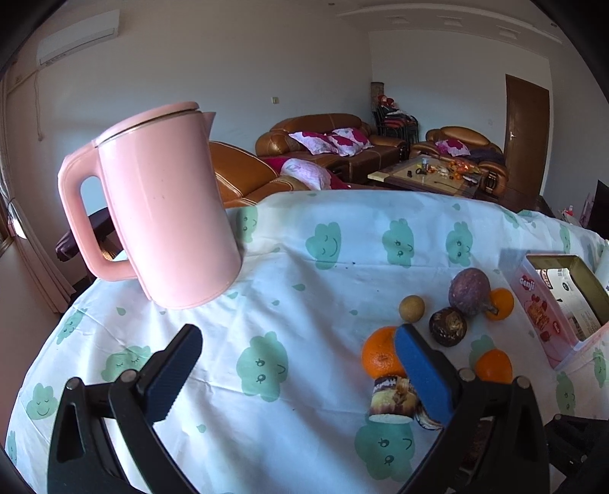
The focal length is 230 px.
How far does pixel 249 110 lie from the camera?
212.1cm

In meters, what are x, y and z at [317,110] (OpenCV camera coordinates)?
(0.279, -2.093, 2.763)

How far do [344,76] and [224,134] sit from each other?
2.370 meters

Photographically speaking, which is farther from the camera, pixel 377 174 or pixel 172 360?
pixel 377 174

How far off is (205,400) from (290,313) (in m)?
0.115

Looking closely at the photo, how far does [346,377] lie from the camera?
165 millimetres

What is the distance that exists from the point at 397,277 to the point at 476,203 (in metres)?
0.182

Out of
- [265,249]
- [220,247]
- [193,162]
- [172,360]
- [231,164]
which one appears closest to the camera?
[172,360]

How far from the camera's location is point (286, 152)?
7.242ft

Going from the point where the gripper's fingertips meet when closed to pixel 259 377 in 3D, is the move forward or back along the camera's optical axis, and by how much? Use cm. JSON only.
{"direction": "forward", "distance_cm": 3.9}

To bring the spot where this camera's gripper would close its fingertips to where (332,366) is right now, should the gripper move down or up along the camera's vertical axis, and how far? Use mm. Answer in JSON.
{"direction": "down", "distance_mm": 52}

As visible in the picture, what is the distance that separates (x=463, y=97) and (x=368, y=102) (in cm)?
180.7

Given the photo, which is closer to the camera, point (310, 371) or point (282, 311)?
point (310, 371)

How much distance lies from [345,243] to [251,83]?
262.0cm

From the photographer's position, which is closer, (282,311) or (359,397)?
(359,397)

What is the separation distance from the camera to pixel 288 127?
90.88 inches

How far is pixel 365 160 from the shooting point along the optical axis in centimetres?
225.3

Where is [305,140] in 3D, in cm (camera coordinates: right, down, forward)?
(8.3, -122.8, 216.6)

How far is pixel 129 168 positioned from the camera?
0.155 meters

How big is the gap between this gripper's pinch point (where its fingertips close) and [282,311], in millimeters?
97

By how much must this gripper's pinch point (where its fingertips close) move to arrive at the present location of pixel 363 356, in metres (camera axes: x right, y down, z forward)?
(0.051, 0.039, 0.033)

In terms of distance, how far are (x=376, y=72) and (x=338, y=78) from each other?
1.245 meters

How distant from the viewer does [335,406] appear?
0.146 m

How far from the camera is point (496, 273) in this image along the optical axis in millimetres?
236

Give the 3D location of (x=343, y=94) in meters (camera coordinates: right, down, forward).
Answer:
(0.727, -2.625, 2.965)

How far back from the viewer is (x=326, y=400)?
0.496ft

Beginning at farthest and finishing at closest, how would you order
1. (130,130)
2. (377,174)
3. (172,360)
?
(377,174) → (130,130) → (172,360)
